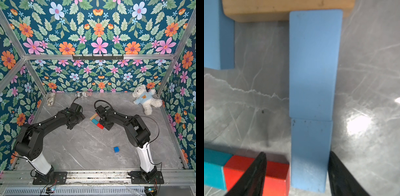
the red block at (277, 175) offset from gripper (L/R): left: 0.6 in
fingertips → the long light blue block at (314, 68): 2.9 in
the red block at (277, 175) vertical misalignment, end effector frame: down: 0.4 in
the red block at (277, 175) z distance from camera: 3.7 in
